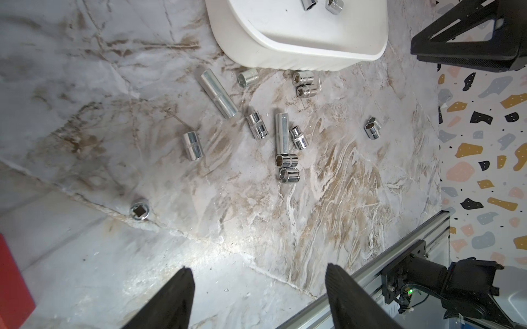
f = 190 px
Someone named the side of the long deep socket located at 207,79 that the short socket located at 302,78 is on and got it wrong. Which side did they name, right or left?
(A) left
(B) right
(A)
Suppose I rotate this shot 90° counterclockwise to make it portrait. Will the short socket located at 302,78 sit higher or lower in the frame than the long deep socket located at 207,79?
(A) lower
(B) higher
(B)
